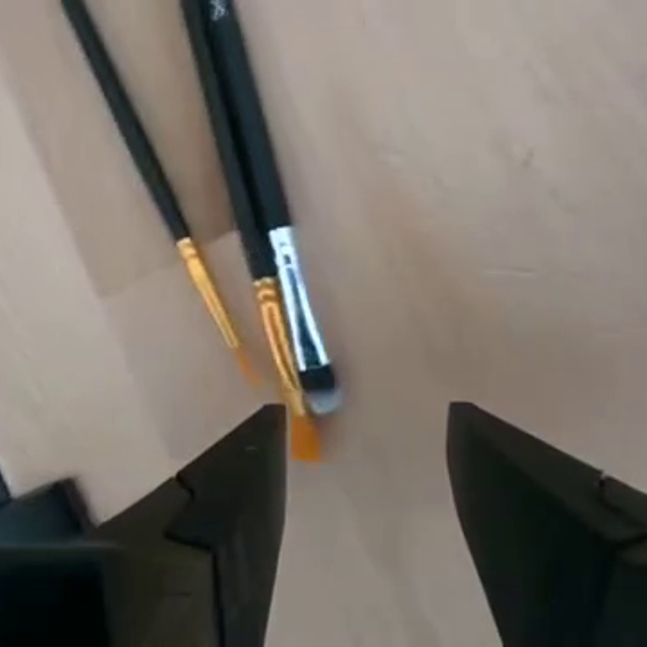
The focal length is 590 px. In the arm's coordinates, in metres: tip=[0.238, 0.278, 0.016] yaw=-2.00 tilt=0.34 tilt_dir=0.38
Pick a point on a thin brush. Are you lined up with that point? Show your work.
Thin brush: pixel (223, 27)
Spot straight below the gripper: (378, 401)
Gap right in the picture ~ -0.033 m
Gap up in the picture ~ 0.079 m
Picture right, in the arm's axes = (cos(yaw), sin(yaw)) = (cos(-2.00), sin(-2.00)) = (-0.416, -0.909)
Picture up, in the arm's axes = (-sin(yaw), cos(yaw)) = (0.909, -0.416)
Move = gap right * picture right + gap up * picture up = -0.033 * (-0.416, -0.909) + 0.079 * (0.909, -0.416) = (0.086, -0.003) m
Goal = tip + move = (0.238, 0.278) + (0.086, -0.003) = (0.324, 0.275) m
Length of the move = sqrt(0.086**2 + (-0.003)**2) = 0.086 m
Lined up (within 0.02 m)? 0.086 >= 0.02, so no
